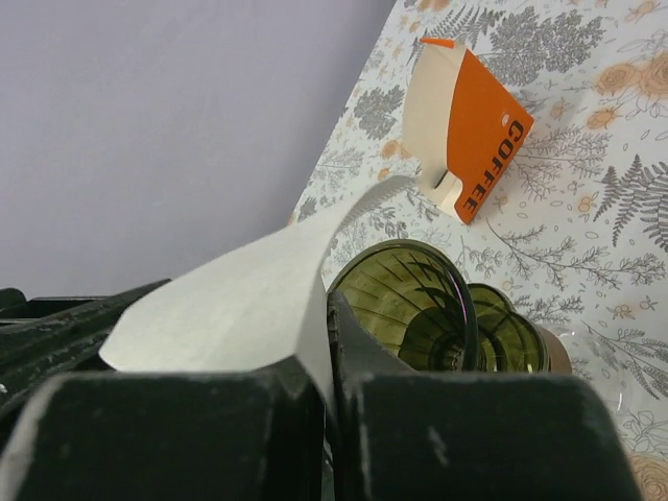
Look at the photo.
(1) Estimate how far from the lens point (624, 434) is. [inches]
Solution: 11.0
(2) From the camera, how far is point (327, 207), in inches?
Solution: 26.2
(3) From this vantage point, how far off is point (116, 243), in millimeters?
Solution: 676
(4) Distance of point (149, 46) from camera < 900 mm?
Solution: yes
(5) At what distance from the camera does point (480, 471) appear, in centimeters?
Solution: 2.9
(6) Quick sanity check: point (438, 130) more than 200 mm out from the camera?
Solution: yes
